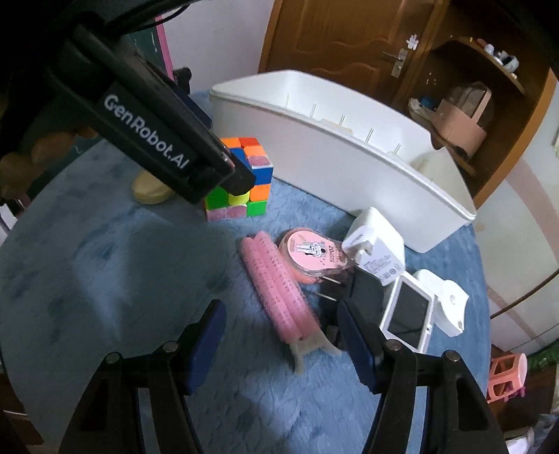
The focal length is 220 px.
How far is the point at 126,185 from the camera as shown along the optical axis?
180mm

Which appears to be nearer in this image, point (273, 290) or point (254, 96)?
point (273, 290)

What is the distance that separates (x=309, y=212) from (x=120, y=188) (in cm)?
20.3

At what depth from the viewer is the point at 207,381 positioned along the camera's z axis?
111 millimetres

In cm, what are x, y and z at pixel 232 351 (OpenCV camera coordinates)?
(-3.2, 6.8, 12.6)

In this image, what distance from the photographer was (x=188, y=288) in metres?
0.142

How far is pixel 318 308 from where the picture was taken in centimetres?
15.2

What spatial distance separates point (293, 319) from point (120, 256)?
14.3 centimetres

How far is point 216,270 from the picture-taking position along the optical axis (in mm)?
154

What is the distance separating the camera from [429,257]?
214 millimetres

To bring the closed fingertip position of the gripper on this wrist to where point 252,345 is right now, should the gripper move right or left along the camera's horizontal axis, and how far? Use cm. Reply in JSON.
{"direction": "left", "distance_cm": 2.1}

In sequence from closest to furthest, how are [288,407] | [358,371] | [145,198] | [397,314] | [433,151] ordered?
[358,371] < [288,407] < [397,314] < [145,198] < [433,151]

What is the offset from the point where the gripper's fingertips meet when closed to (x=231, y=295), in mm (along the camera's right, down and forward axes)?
(-36, -2, 17)

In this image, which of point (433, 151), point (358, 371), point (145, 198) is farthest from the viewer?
point (433, 151)

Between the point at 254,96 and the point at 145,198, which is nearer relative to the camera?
the point at 145,198

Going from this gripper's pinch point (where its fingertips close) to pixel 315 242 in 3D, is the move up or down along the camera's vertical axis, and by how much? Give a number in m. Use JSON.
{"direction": "up", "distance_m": 0.039}

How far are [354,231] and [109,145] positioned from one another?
343 mm

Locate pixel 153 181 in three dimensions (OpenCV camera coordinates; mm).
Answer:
(-121, -62, 172)

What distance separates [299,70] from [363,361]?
1377 millimetres

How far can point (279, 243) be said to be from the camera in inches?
7.05

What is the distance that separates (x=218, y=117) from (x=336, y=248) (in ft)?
0.574

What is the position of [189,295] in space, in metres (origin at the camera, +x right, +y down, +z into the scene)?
(-0.065, 0.034, 0.139)

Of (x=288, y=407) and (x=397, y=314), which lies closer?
(x=288, y=407)

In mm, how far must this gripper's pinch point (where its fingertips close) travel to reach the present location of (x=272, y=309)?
8

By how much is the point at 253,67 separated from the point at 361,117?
111.3cm

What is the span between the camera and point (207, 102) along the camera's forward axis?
1.033 ft

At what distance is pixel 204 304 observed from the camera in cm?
13.9
